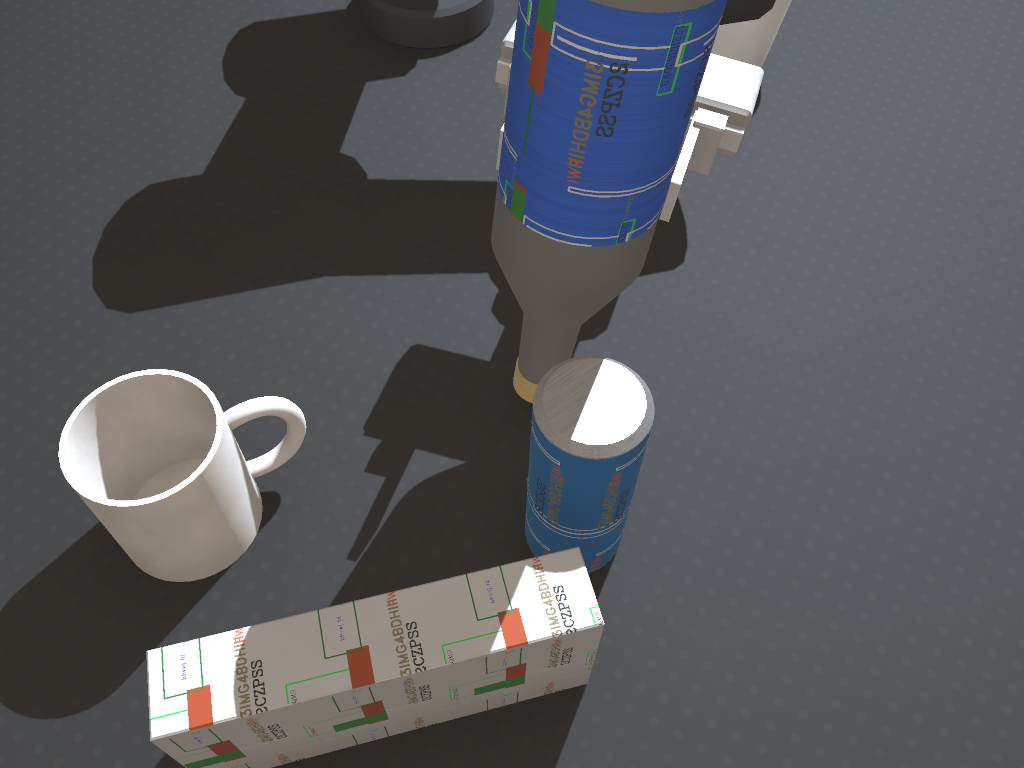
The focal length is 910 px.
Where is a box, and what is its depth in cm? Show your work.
Position in the image: (375, 665)
Opposite edges: (149, 723), (600, 614)
Span in the image = √((600 − 149)² + (723 − 614)²) = 464 px
True span ≈ 18.6 cm
Depth = focal length × true span / span in the image = 910 × 18.6 / 464 = 36.5 cm
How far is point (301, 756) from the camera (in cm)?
43.3
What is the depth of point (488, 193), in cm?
65.3
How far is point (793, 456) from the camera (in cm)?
53.6
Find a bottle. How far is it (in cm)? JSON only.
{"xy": [590, 155], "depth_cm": 35.6}
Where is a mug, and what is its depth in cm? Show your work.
Position in the image: (159, 451)
Opposite edges: (72, 414), (261, 508)
Span in the image = √((261 − 72)² + (508 − 414)²) = 211 px
True span ≈ 10.7 cm
Depth = focal length × true span / span in the image = 910 × 10.7 / 211 = 46.1 cm
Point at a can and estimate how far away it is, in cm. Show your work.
Position in the image: (585, 456)
Opposite edges: (530, 446), (637, 476)
Span in the image = √((637 − 530)² + (476 − 446)²) = 111 px
True span ≈ 5.0 cm
Depth = focal length × true span / span in the image = 910 × 5.0 / 111 = 41.0 cm
